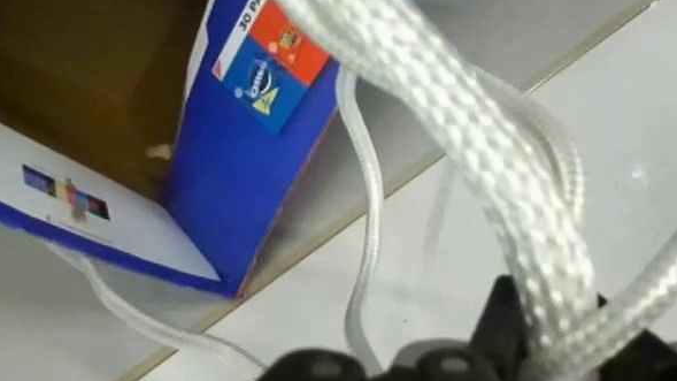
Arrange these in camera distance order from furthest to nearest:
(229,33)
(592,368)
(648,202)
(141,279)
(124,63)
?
(124,63), (141,279), (229,33), (648,202), (592,368)

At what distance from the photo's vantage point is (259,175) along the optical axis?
38.4 centimetres

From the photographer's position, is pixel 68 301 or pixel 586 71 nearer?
pixel 586 71

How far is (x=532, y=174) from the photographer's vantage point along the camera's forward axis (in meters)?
0.142

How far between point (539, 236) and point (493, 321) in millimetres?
17

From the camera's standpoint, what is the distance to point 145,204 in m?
0.420

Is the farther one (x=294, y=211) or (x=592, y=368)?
(x=294, y=211)

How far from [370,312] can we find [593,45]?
0.172 meters

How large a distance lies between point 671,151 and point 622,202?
0.031 meters

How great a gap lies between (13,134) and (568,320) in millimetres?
299

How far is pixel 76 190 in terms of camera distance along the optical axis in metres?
0.377

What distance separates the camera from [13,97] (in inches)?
20.36

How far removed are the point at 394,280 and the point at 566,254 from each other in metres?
0.240

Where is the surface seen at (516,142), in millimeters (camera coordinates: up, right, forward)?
(8, 31, 143)

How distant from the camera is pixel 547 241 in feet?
0.466

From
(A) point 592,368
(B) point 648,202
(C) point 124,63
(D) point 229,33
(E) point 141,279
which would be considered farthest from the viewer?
(C) point 124,63

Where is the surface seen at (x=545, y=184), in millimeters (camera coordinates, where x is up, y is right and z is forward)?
(1, 35, 142)

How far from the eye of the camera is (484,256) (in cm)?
36.8

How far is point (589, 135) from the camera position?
0.379 meters

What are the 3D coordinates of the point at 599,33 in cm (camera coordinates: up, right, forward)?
(7.8, 13.0, 41.4)

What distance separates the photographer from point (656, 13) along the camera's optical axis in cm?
40.4

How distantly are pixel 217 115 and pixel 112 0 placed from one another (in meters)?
0.173

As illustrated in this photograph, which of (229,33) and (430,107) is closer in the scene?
(430,107)
